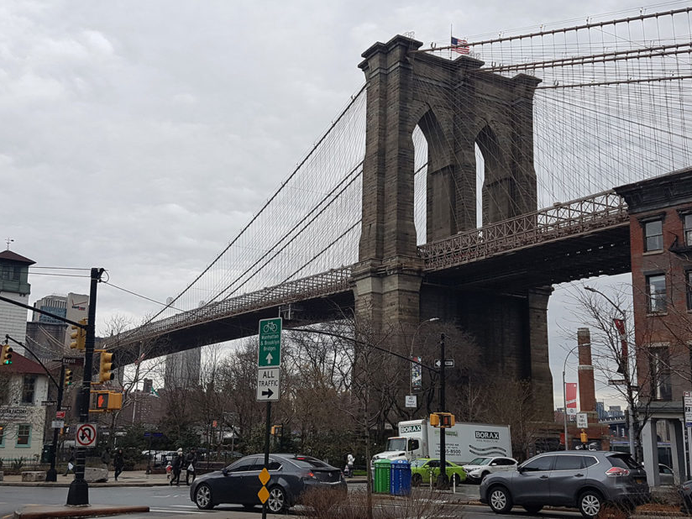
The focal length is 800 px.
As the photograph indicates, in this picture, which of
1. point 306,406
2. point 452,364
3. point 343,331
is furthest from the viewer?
point 343,331

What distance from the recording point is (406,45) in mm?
66572

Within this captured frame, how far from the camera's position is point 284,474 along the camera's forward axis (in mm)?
20238

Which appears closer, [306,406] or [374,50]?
[306,406]

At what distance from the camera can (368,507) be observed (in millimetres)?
13996

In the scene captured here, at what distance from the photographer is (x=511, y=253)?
56.6m

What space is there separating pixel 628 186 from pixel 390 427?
2622 cm

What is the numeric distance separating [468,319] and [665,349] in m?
32.3

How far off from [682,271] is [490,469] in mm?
13622

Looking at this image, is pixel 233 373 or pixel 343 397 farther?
pixel 233 373

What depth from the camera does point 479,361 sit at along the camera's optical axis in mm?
65752

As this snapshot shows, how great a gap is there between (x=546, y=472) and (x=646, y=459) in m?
21.7

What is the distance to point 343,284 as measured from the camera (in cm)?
6807

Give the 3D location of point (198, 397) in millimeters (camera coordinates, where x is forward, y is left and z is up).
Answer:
(69215, 12726, -11933)

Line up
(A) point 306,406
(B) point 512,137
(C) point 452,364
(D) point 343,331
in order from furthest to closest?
1. (B) point 512,137
2. (D) point 343,331
3. (A) point 306,406
4. (C) point 452,364

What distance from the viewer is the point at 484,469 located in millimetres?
37583

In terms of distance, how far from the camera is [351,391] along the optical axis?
183 ft

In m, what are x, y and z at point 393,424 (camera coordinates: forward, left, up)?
(54.93, -3.26, -11.35)

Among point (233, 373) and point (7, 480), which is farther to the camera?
point (233, 373)

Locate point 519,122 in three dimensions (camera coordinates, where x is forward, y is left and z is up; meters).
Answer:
(73.51, -15.98, 12.65)

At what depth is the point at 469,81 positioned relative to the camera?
72.5m

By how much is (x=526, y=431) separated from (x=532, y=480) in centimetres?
3864

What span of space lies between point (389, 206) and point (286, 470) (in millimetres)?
44346
